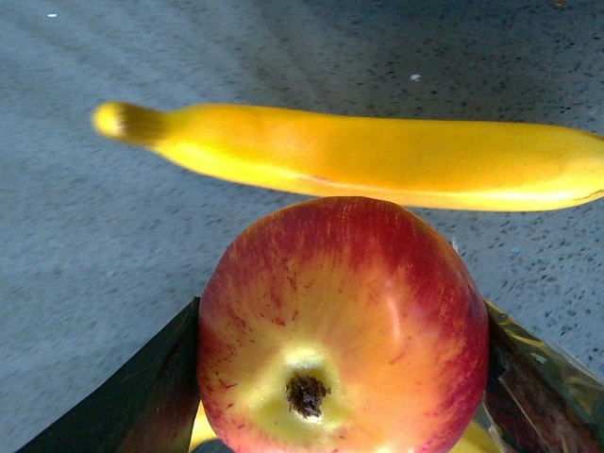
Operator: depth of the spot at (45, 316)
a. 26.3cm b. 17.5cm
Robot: a
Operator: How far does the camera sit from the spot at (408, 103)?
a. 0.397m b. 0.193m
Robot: b
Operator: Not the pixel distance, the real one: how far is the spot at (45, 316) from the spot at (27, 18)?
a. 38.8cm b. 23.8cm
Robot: b
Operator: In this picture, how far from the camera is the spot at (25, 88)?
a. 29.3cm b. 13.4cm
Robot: a
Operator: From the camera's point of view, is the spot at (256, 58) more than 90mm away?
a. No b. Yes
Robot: b
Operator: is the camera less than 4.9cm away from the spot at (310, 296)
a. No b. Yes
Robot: a
